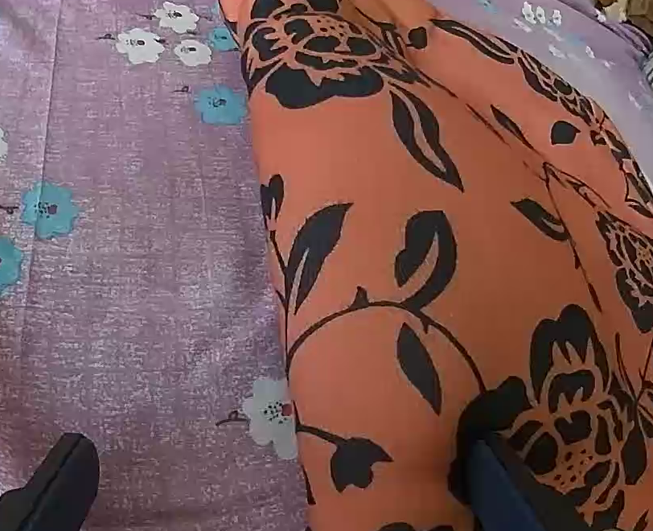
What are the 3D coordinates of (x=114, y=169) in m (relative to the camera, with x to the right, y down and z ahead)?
(-0.074, -0.035, 0.161)

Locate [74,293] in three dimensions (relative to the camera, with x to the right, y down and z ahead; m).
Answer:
(-0.075, 0.008, 0.134)

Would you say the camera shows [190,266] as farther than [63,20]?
No

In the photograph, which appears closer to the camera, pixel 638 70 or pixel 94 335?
pixel 94 335

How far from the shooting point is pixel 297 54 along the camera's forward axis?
0.506 feet

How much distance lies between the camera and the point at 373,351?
0.379 feet

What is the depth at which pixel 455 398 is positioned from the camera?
0.366ft

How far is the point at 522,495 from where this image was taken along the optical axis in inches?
3.33

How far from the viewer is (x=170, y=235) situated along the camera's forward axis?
158 millimetres

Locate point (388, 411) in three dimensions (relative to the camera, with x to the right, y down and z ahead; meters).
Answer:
(0.015, 0.033, 0.110)

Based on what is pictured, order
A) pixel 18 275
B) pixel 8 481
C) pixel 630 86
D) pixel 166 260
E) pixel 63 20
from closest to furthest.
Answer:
pixel 8 481 → pixel 18 275 → pixel 166 260 → pixel 63 20 → pixel 630 86

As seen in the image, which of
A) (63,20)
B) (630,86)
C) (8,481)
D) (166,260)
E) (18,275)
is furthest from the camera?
(630,86)

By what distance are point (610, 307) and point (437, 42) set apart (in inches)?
5.80

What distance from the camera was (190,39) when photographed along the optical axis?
212mm

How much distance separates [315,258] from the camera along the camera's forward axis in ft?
0.42

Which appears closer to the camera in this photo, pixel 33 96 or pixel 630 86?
pixel 33 96

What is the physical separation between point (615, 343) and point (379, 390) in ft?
0.30

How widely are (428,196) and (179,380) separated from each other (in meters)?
0.09

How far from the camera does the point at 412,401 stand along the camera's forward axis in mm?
111

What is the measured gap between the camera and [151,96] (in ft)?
0.60

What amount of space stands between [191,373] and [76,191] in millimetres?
74

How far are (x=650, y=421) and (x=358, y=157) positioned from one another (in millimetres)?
132

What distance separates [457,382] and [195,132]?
0.441 ft
